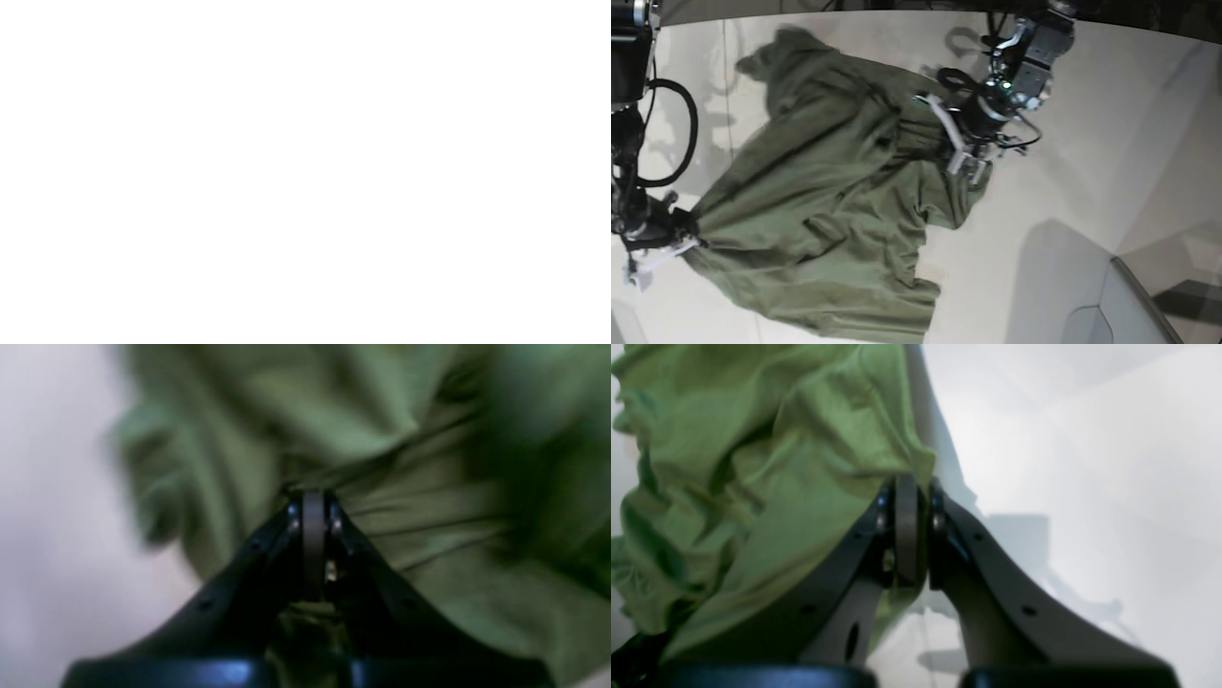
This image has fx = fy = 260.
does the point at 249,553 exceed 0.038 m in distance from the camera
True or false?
true
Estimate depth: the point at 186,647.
0.052 m
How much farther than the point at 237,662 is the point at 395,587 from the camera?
0.027 m
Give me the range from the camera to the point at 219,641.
0.056 m
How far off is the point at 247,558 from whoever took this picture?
0.080 m
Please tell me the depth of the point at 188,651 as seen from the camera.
0.051 m
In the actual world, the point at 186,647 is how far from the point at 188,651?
0.001 m
